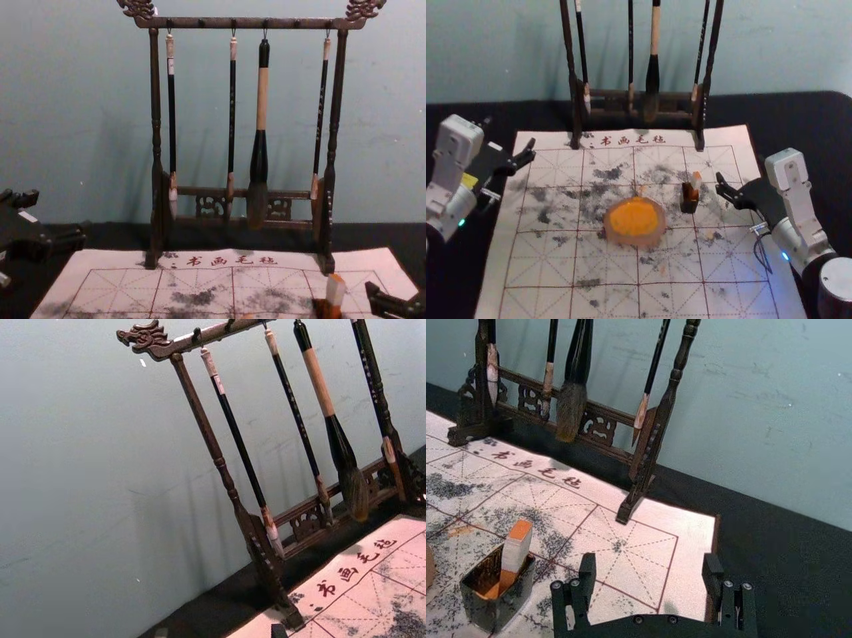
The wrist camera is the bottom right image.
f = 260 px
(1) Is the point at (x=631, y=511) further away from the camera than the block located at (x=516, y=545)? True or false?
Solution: True
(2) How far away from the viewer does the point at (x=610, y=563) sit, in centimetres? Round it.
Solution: 24 cm
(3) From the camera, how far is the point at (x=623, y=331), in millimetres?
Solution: 386 mm
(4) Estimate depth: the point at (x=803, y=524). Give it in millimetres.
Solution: 389 mm
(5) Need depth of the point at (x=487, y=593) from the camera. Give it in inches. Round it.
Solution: 7 in
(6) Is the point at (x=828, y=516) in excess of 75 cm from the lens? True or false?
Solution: False
